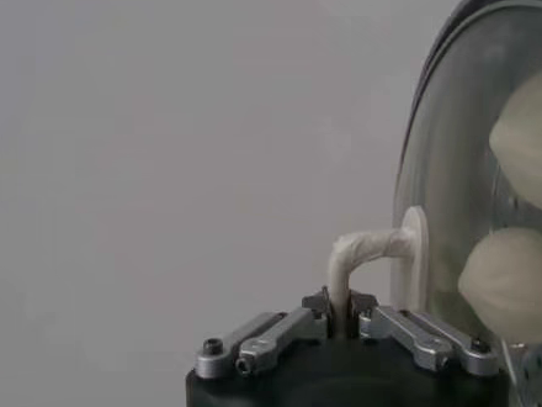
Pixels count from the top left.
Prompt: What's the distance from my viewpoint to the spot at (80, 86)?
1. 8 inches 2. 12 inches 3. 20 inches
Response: 3

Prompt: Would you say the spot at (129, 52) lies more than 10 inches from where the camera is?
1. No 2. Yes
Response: 2

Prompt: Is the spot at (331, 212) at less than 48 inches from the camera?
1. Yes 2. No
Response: 1

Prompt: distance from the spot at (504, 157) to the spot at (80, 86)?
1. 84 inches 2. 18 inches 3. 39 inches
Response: 2

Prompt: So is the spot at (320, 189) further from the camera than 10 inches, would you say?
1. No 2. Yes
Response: 2

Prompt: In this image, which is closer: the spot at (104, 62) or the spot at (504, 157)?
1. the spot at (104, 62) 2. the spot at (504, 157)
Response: 2

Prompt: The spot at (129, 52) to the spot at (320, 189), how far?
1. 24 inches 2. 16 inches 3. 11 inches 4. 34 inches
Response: 3

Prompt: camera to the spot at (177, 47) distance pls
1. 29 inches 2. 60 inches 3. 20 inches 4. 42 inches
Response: 3

